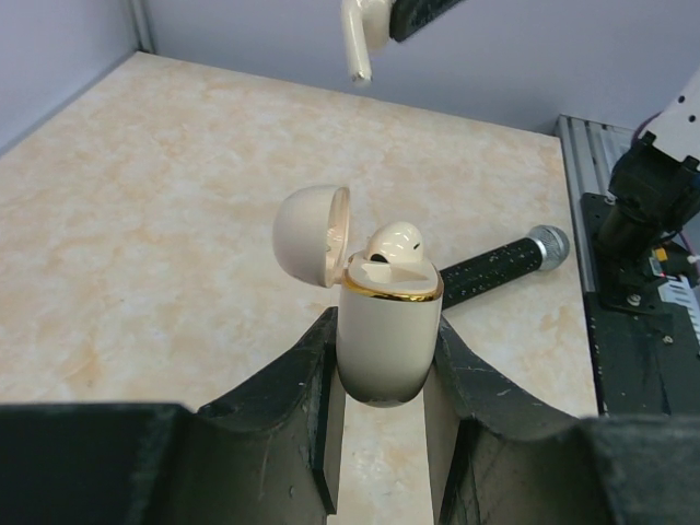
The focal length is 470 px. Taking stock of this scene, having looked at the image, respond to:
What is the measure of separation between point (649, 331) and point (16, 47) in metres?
0.826

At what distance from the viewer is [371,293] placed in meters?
0.093

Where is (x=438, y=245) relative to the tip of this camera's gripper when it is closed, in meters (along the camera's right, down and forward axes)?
(0.093, -0.039, 0.397)

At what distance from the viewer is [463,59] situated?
74.7 centimetres

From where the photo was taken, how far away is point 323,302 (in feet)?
1.575

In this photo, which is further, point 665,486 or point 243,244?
point 243,244

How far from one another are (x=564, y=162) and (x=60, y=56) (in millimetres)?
745

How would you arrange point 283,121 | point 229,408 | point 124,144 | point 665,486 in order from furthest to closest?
point 283,121 → point 124,144 → point 229,408 → point 665,486

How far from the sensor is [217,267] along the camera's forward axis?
50.2cm

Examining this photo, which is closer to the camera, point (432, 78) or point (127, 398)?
point (127, 398)

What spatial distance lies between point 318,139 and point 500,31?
0.329m

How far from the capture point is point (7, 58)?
61.2 cm

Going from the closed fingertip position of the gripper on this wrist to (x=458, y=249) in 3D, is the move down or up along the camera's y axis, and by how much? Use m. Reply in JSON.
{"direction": "up", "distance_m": 0.034}

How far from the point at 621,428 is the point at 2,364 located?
49.7 cm

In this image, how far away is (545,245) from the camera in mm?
496

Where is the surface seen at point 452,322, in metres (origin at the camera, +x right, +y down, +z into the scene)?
(0.104, 0.060, 0.474)

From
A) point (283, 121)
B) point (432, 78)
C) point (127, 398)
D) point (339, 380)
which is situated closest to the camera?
point (339, 380)

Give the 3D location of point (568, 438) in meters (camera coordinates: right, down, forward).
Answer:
(0.016, 0.013, 0.034)

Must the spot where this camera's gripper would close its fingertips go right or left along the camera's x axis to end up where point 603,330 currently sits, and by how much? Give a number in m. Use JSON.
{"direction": "right", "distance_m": 0.254}

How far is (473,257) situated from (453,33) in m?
0.423

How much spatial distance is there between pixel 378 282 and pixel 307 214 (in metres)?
0.020

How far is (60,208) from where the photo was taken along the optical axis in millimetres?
544

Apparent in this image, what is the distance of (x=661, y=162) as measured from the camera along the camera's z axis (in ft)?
1.427

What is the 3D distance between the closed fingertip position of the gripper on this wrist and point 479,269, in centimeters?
35.1

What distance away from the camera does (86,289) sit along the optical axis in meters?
0.472

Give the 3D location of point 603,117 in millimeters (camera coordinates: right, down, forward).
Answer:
(425, -243, 760)

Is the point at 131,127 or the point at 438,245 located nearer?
the point at 438,245
